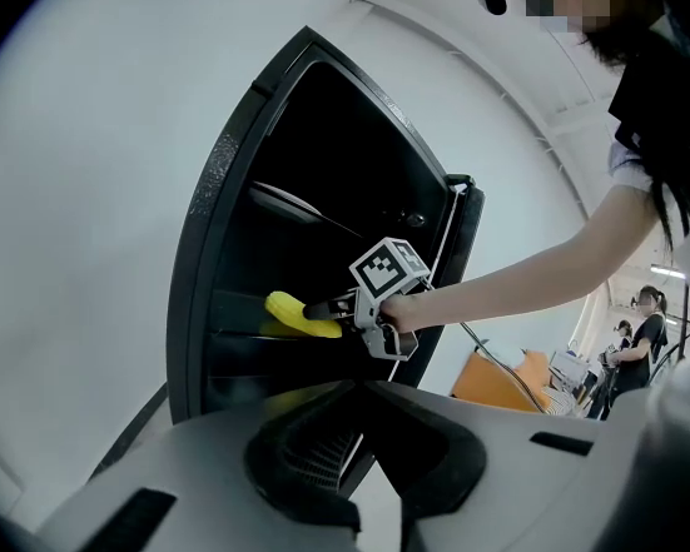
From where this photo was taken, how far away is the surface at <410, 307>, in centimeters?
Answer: Around 24.5 cm.
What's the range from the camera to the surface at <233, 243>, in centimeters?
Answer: Around 41.2 cm.
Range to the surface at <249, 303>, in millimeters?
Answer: Around 453 mm.
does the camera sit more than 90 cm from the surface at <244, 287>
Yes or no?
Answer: No.
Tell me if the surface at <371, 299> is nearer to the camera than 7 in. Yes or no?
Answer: No.
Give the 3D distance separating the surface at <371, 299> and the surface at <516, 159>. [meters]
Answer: Around 1.937 m.
